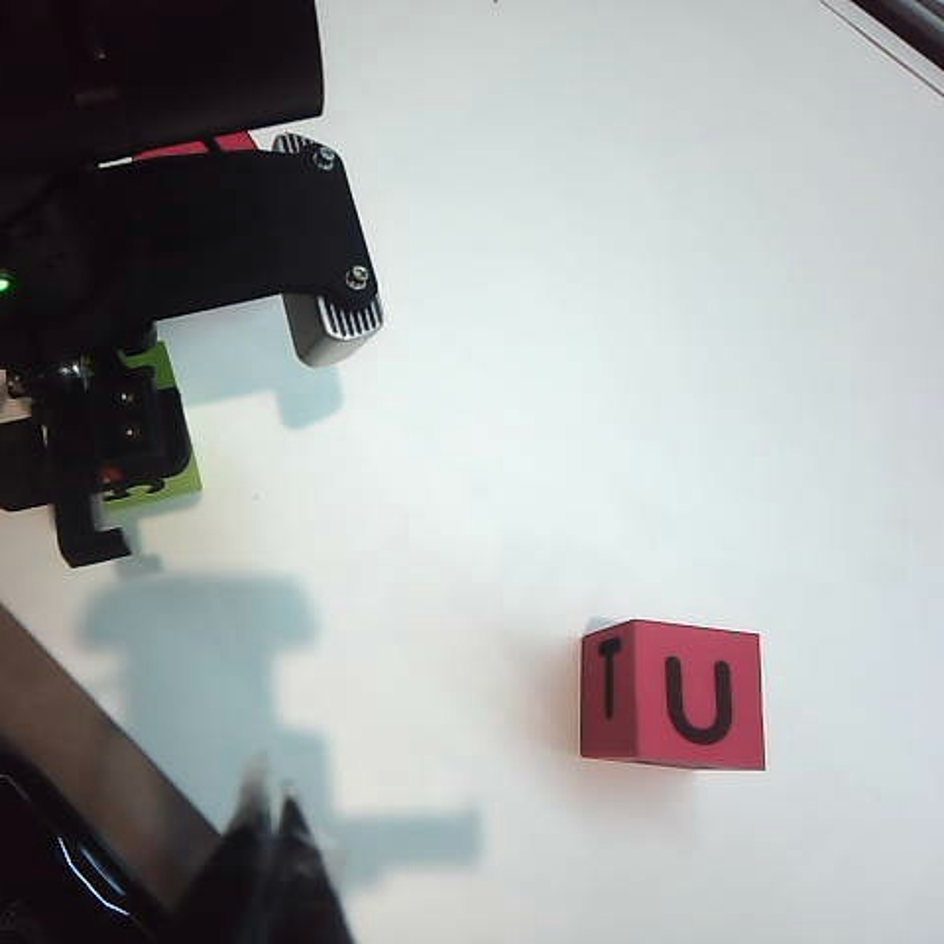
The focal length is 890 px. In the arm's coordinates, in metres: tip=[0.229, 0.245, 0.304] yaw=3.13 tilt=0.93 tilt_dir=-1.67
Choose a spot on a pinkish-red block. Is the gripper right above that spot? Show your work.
Pinkish-red block: at (671, 693)
Where the gripper would land: (258, 817)
Error right in the image ≈ 0.149 m
Error up in the image ≈ 0.046 m
Image right, in the arm's axes = (cos(yaw), sin(yaw)) = (cos(3.13), sin(3.13)) = (-1.000, 0.012)
Image up, in the arm's axes = (-sin(yaw), cos(yaw)) = (-0.012, -1.000)
Move = error right × image right + error up × image up = 0.149 × (-1.000, 0.012) + 0.046 × (-0.012, -1.000) = (-0.150, -0.044) m
Goal = tip + move = (0.229, 0.245) + (-0.150, -0.044) = (0.079, 0.201) m
Length of the move = √((-0.150)² + (-0.044)²) = 0.156 m
Lined up (within 0.02 m)? 0.156 ≥ 0.02, so no
